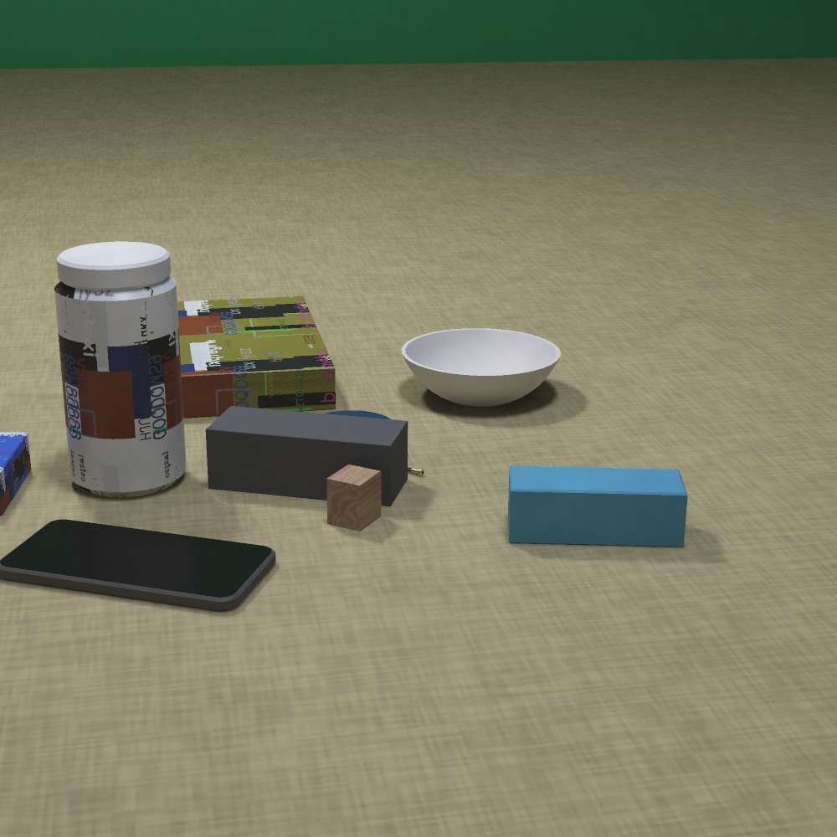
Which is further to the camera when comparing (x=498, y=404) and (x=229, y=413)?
(x=498, y=404)

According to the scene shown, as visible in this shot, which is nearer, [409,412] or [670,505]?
[670,505]

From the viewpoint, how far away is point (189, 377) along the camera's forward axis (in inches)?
38.99

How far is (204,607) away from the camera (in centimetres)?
72.6

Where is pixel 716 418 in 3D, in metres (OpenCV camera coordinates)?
(0.215, 0.000, 1.009)

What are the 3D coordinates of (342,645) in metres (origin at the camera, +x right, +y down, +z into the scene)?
(-0.038, 0.113, 0.694)

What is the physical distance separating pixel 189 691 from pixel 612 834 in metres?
0.212

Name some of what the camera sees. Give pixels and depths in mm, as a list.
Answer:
- jar (120, 367): 831 mm
- block (302, 451): 856 mm

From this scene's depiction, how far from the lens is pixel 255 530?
32.35 inches

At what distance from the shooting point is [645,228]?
5.286ft

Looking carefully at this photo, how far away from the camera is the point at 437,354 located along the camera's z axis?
1.081 m

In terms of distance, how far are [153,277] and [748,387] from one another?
0.483 m

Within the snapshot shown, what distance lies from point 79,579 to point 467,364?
0.427 meters

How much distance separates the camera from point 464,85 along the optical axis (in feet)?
9.512

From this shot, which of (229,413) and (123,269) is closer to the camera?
(123,269)

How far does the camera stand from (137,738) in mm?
615

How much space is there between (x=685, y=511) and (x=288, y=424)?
252mm

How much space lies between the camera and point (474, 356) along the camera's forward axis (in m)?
1.091
